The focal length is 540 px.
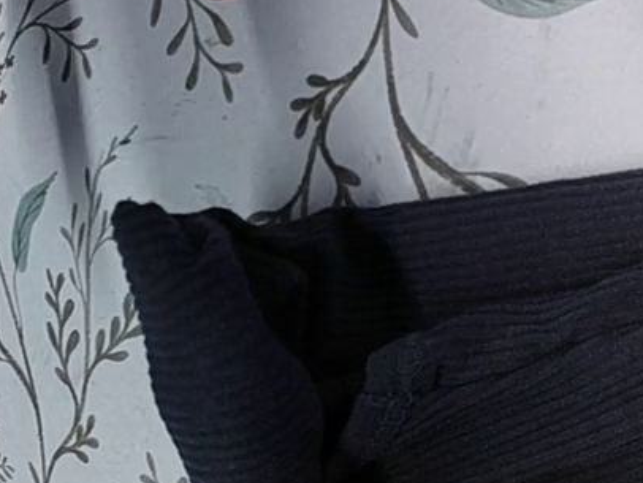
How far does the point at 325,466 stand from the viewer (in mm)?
83

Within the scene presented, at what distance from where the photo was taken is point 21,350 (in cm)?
12.7

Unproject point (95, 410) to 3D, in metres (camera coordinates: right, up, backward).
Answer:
(-0.053, -0.041, -0.117)

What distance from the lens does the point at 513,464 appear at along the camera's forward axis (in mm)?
78

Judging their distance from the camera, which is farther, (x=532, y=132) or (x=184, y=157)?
(x=184, y=157)

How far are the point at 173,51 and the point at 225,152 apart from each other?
29 millimetres

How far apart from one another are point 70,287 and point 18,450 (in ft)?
0.175

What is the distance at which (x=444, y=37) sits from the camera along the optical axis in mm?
95

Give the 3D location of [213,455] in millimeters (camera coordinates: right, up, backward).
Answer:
(-15, -30, -71)

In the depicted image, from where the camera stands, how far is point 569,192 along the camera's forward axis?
0.084 meters

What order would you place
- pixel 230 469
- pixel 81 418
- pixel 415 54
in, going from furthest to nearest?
1. pixel 81 418
2. pixel 415 54
3. pixel 230 469

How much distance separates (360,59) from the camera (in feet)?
0.329

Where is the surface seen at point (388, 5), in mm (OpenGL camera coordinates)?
(14, 46, -99)

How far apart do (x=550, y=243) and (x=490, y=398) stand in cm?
2.6

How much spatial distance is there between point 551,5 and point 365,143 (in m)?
0.045

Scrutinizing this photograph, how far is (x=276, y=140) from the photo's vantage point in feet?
0.346

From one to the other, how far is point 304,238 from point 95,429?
0.237 feet

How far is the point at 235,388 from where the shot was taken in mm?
70

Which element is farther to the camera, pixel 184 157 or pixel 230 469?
pixel 184 157

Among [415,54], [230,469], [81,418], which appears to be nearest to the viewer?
[230,469]

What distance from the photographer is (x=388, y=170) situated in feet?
0.321

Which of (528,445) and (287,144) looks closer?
(528,445)
